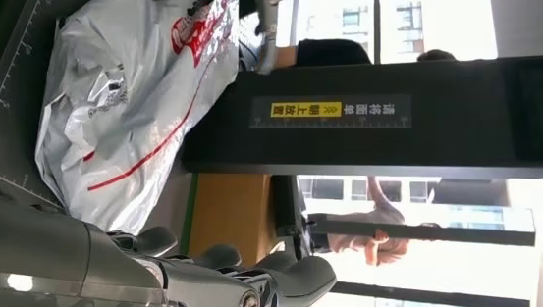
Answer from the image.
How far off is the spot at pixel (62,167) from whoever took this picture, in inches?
Roughly 12.1 in

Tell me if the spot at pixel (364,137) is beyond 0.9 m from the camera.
No

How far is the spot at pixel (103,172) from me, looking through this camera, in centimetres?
Roughly 32.8 cm

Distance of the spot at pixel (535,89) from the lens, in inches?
Roughly 20.8 in

